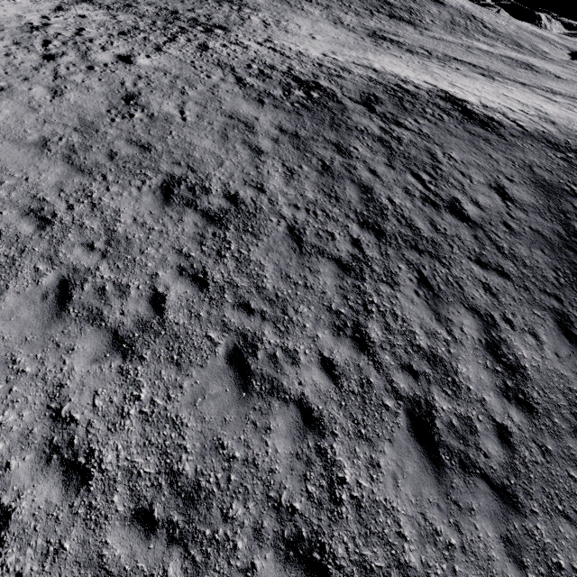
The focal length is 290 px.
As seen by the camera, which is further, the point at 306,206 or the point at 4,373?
the point at 306,206

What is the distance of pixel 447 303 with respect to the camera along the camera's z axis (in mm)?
8141

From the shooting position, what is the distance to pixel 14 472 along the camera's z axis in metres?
4.49

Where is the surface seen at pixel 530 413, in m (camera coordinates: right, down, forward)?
(5.63, 2.90, 6.71)

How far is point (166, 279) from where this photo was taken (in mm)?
6930

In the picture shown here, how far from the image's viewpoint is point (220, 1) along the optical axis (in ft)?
104

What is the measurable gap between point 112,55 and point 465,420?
20457mm

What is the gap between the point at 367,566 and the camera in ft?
15.5

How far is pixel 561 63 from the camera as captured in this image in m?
44.8

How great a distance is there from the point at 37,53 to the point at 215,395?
56.4ft

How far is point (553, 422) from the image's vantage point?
21.9 ft

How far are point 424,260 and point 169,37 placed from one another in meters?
21.3

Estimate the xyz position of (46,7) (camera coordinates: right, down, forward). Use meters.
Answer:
(-15.93, -18.48, 18.98)

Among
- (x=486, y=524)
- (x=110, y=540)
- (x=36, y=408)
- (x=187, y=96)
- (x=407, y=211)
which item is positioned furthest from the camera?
(x=187, y=96)

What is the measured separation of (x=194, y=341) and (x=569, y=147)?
2148 cm

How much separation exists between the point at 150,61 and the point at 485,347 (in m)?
18.9

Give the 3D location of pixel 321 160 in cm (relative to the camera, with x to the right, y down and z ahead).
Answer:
(128, -499, 1121)

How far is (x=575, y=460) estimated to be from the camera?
6277 millimetres

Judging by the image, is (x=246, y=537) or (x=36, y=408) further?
(x=36, y=408)

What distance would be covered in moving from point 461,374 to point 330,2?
55.4 m

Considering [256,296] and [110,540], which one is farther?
[256,296]

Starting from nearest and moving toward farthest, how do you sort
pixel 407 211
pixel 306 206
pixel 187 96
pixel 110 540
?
1. pixel 110 540
2. pixel 306 206
3. pixel 407 211
4. pixel 187 96

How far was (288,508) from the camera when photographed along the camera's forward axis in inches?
195
